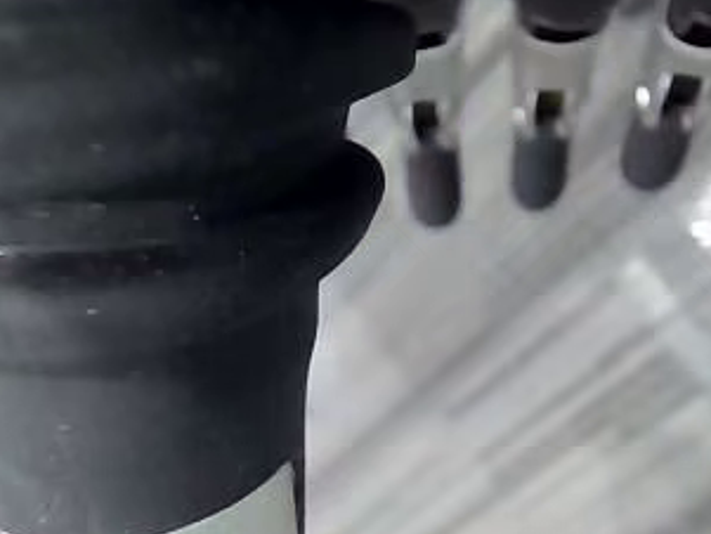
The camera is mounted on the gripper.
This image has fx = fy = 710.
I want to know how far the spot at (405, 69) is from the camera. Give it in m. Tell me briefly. That's 0.062 metres.
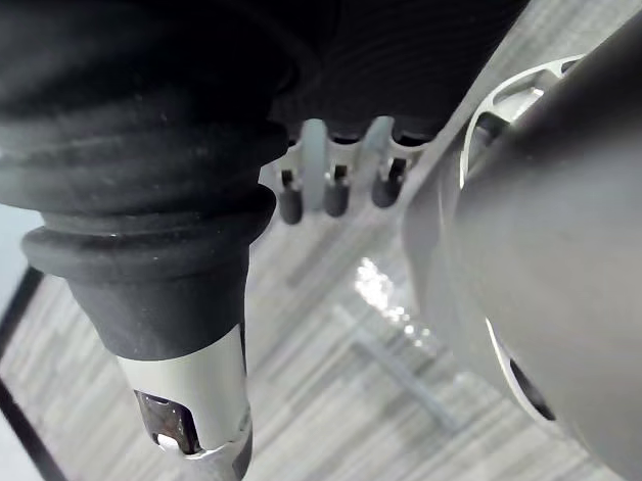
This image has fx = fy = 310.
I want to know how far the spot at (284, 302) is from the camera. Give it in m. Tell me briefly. That's 0.692 metres.
